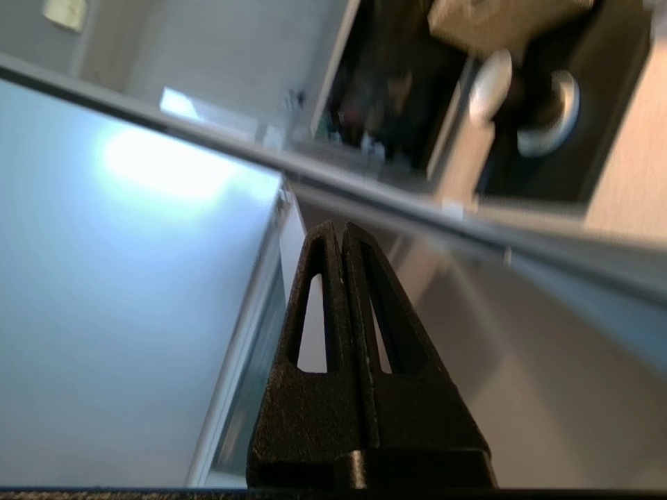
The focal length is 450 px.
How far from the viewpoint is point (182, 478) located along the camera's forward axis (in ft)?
2.320

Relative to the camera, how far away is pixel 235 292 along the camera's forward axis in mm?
669

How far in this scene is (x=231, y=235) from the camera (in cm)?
66.5

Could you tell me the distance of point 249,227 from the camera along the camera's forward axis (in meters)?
0.669

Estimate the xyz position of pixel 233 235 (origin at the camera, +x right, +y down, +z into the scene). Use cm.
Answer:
(-15.2, -2.1, 66.5)

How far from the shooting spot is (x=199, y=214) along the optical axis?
0.655m

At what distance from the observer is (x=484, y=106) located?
714 millimetres

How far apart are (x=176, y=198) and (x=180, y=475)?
17.83 inches

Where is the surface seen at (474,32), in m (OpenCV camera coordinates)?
(0.233, -0.360, 0.752)

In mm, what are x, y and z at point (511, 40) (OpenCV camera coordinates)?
(289, -340, 741)

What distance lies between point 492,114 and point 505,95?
1.30 inches

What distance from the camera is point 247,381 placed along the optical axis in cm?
73.2

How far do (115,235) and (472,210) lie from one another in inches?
23.34

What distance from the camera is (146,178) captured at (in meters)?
0.640

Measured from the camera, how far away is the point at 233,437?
72.9cm
